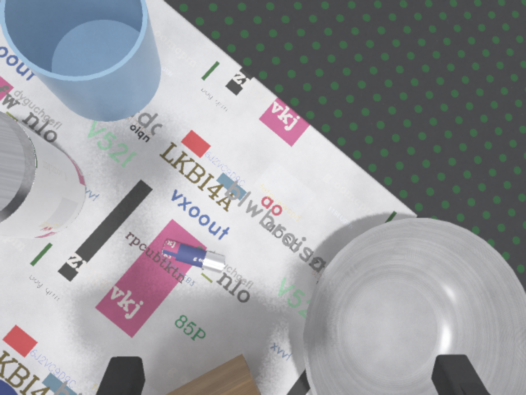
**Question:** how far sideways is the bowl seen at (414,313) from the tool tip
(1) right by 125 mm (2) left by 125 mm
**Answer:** (1) right by 125 mm

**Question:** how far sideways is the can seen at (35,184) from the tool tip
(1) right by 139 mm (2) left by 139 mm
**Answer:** (2) left by 139 mm

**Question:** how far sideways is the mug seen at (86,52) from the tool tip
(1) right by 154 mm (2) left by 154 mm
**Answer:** (2) left by 154 mm

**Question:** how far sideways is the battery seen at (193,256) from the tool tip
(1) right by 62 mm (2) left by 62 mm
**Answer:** (2) left by 62 mm

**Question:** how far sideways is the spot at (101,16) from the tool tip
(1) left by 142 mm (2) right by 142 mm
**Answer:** (1) left by 142 mm

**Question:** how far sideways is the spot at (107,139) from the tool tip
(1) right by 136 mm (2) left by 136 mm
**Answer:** (2) left by 136 mm

